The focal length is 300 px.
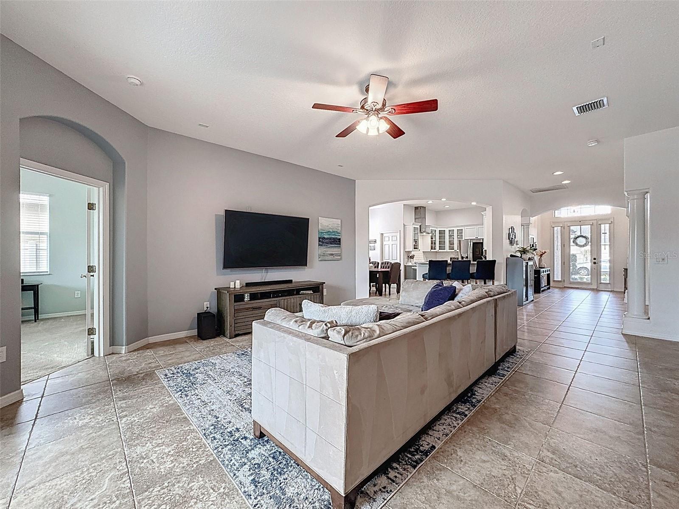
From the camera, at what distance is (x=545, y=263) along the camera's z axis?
1041 cm

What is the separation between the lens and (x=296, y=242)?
5.33 meters

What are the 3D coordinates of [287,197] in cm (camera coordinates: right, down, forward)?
(-95, -102, 536)

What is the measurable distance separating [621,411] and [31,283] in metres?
7.88

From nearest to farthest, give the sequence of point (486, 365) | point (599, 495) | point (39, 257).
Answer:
point (599, 495) < point (486, 365) < point (39, 257)

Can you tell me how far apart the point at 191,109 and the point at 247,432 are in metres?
3.30

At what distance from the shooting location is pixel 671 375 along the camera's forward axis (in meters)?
2.89

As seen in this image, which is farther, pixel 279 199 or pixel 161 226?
pixel 279 199

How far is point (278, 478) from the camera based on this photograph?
5.24 ft

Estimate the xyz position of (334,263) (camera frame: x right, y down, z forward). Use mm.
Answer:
(-102, 191, 6184)

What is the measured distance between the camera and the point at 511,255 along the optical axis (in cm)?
707

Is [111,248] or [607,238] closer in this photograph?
[111,248]

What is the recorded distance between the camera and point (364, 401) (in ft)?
4.64

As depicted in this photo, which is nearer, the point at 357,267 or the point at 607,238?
the point at 357,267

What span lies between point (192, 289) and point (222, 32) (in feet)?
10.7

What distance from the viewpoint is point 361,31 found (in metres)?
2.10

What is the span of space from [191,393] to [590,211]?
39.4 feet

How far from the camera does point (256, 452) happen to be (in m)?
1.80

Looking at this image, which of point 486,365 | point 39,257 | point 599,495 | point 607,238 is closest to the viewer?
point 599,495

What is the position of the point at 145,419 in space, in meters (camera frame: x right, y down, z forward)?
(-1.41, 1.20, 2.16)

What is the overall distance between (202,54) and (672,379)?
511cm

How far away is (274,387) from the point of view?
5.73 ft

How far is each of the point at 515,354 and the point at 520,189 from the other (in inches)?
214
